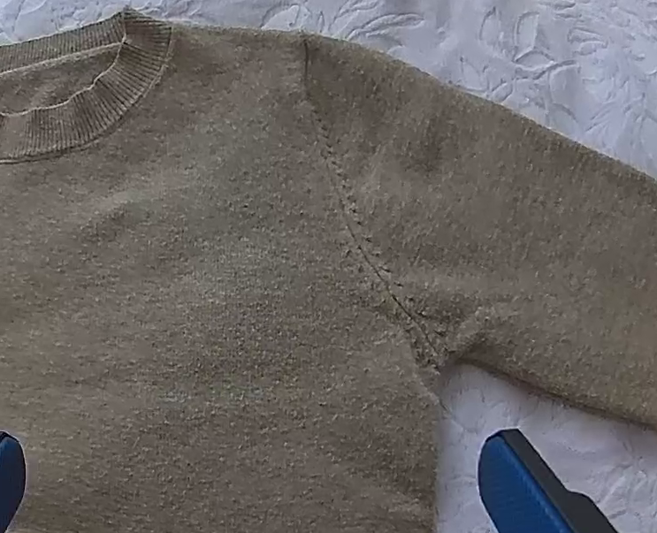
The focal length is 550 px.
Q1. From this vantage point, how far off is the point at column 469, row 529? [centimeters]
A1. 22.7

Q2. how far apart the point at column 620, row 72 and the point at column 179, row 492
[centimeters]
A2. 34.6

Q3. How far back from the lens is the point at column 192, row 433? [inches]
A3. 9.3

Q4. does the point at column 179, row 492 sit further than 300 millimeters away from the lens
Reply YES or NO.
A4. NO.

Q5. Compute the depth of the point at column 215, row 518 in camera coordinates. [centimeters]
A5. 22.3

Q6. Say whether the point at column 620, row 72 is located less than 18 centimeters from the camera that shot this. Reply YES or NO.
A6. NO.

